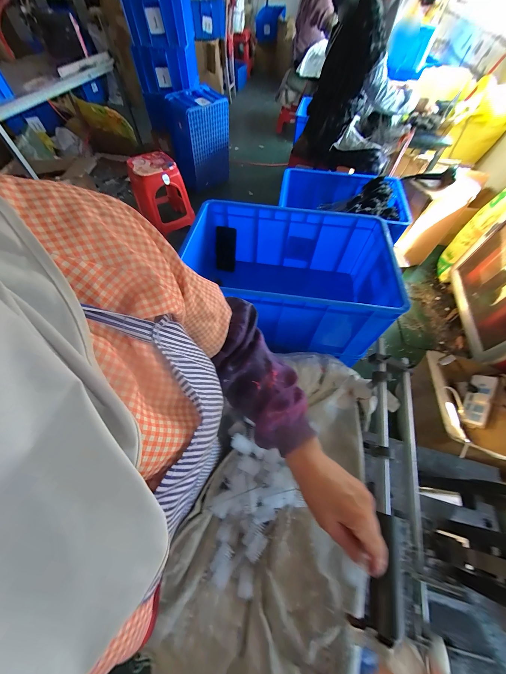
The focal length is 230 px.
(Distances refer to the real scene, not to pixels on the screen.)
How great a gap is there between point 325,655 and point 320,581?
75mm

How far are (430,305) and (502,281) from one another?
1.434ft

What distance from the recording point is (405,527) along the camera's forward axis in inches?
12.70

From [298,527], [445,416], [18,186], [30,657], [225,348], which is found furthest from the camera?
[445,416]

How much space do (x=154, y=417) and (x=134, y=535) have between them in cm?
7.1

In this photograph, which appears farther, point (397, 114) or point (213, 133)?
point (213, 133)

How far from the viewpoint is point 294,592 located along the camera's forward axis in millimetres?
363

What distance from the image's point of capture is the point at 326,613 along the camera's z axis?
339 mm

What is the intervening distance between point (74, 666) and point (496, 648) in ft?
1.903

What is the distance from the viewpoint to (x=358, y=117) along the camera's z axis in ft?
4.719

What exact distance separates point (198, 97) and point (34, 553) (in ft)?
8.903

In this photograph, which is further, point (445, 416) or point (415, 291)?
point (415, 291)

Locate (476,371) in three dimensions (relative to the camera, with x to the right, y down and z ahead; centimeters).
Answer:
(101.9, 15.7, 103.3)

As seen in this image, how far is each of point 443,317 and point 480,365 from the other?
51.6 cm

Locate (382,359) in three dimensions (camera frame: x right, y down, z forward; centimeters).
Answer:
(25.7, 4.4, 45.1)

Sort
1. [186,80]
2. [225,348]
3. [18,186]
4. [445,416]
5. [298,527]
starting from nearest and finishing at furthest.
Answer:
[18,186] → [225,348] → [298,527] → [445,416] → [186,80]

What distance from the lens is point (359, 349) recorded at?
2.323 feet

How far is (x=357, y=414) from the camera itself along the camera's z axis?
1.624ft

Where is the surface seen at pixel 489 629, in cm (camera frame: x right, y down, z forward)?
(36.0, 44.4, 34.5)

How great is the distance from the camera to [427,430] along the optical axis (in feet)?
2.855

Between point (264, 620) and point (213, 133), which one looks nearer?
point (264, 620)

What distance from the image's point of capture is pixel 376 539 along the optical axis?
0.235 m

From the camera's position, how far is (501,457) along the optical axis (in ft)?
2.452
